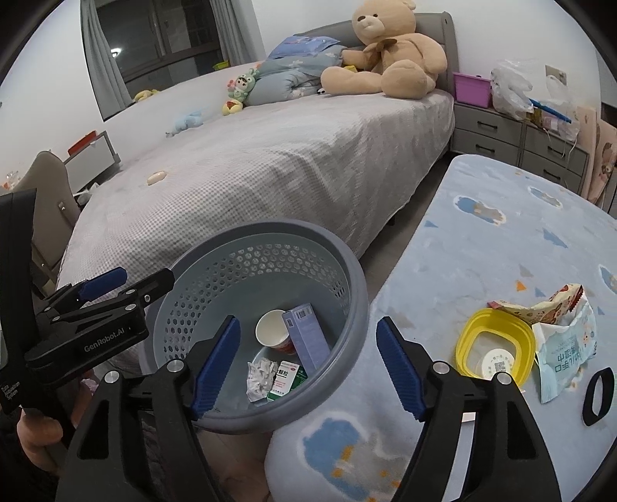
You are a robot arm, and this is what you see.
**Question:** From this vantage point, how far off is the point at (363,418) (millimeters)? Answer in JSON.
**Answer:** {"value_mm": 143}

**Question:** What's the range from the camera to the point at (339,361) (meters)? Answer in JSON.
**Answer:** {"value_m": 0.164}

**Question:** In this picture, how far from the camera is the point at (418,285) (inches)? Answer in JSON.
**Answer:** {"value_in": 8.5}

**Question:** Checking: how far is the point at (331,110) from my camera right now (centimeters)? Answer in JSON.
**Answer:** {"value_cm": 60.5}

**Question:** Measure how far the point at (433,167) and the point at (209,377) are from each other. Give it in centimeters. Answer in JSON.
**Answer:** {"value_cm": 155.6}

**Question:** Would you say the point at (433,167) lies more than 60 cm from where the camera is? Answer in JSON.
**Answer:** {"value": true}

